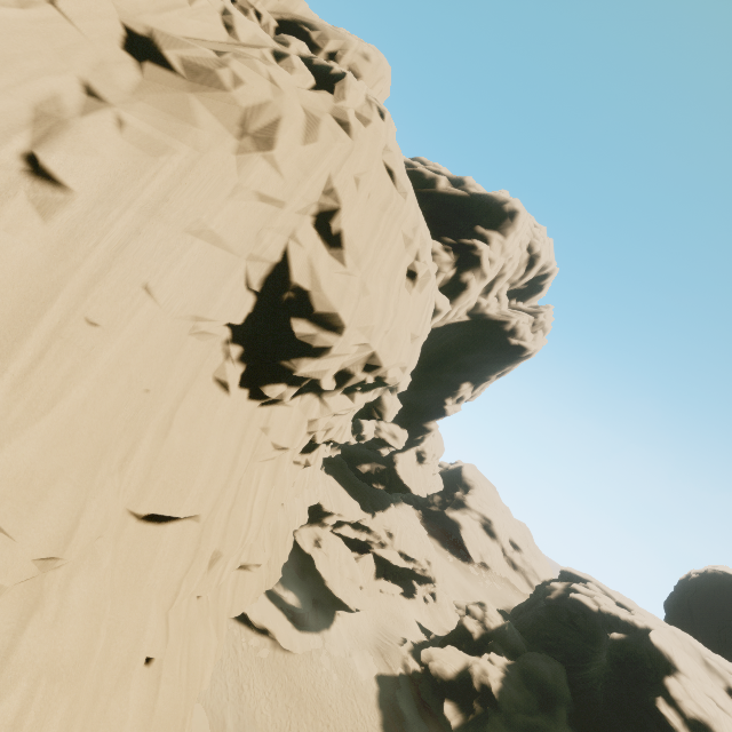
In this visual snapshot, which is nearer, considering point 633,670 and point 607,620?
point 633,670

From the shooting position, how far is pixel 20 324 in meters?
5.50

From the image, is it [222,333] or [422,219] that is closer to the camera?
[222,333]

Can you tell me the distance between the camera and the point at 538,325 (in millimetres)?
42438

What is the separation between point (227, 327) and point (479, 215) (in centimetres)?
2911

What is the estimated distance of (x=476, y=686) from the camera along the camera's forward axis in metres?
30.9

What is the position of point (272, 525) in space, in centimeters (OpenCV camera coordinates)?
(-460, 787, 1806)

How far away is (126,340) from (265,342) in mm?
4543

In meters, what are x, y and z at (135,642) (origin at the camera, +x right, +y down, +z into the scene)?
(-4.67, 5.60, 7.41)

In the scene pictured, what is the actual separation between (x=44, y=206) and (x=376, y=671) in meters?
41.4

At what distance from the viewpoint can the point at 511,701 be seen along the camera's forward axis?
2980 cm

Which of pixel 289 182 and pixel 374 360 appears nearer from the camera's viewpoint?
pixel 289 182

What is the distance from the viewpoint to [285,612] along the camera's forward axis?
33.2 meters

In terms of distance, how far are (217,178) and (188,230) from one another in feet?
4.40

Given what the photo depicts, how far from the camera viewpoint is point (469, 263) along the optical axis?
3194cm

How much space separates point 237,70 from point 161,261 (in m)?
6.20

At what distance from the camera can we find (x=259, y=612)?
102ft

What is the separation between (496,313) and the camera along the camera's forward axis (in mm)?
39562

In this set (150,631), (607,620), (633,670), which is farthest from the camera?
(607,620)

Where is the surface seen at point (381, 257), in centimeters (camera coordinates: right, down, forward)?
(62, -431, 1461)

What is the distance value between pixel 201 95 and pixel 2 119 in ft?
16.1

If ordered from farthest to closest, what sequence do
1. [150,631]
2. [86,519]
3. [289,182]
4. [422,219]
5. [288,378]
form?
[422,219] → [288,378] → [289,182] → [150,631] → [86,519]

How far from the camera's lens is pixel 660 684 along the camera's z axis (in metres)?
27.4
